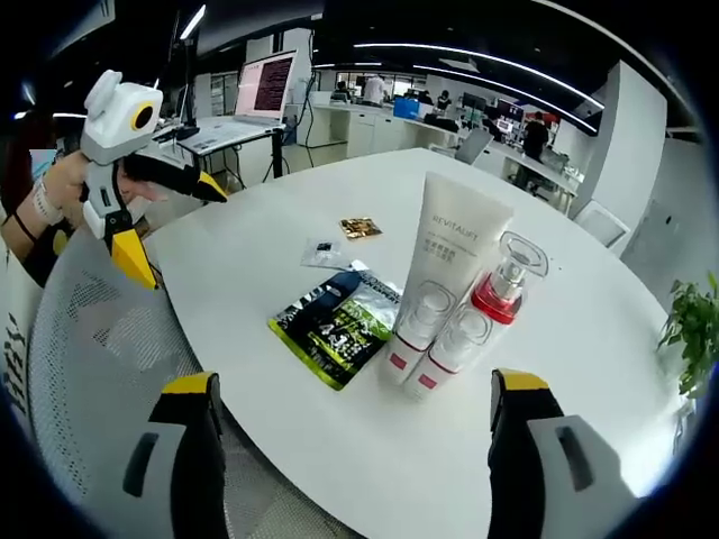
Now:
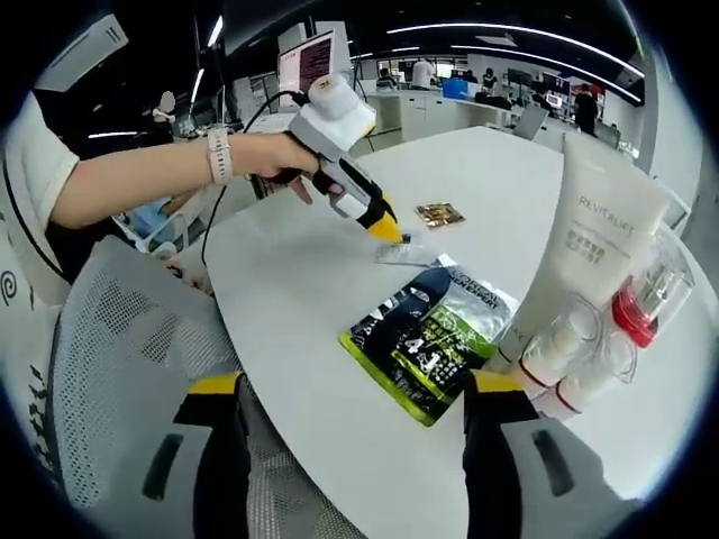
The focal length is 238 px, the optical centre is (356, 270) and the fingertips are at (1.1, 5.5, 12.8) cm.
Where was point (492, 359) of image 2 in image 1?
[390, 341]
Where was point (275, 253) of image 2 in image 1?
[218, 253]
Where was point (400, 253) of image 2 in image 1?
[321, 258]
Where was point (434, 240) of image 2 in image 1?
[351, 249]
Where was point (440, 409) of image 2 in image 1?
[347, 377]
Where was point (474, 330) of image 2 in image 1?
[376, 319]
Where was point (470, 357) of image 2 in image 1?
[372, 339]
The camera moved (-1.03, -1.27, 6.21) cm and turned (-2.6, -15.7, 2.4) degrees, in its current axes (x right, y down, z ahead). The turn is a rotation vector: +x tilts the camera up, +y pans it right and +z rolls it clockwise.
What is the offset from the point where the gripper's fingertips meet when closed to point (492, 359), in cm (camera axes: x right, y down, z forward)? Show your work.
In image 1: (390, 341)
Lens distortion: too large to triangulate
Depth: about 16.3 cm
Right of the camera: about 11.3 cm
Down from the camera: about 7.4 cm
Offset = (right, down, depth) - fingertips = (11.3, 7.4, 16.3) - (1.1, 5.5, 12.8) = (10.2, 1.9, 3.5) cm
Is that point where the fingertips would close? no
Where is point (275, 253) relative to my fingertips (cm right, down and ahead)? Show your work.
In image 1: (218, 253)
Lens distortion: too large to triangulate
Depth: about 32.5 cm
Right of the camera: about -11.4 cm
Down from the camera: about -2.4 cm
Offset = (right, down, depth) - fingertips = (-11.4, -2.4, 32.5) - (1.1, 5.5, 12.8) = (-12.5, -7.9, 19.7) cm
Is that point where the fingertips would close? no
